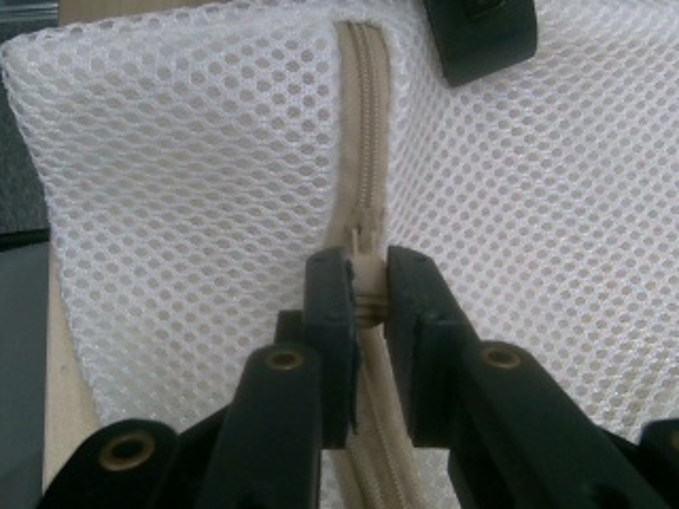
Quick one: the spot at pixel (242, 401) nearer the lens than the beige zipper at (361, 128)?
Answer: yes
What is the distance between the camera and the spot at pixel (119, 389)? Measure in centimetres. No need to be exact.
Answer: About 12 cm from the camera.
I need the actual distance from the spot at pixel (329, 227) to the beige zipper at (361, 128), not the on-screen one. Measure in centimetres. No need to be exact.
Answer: Estimated: 2 cm.
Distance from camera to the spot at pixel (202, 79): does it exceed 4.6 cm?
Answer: yes
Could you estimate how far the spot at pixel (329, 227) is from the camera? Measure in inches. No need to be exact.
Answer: Its depth is about 4 in.
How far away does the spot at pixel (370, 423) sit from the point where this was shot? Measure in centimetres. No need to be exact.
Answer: About 9 cm from the camera.
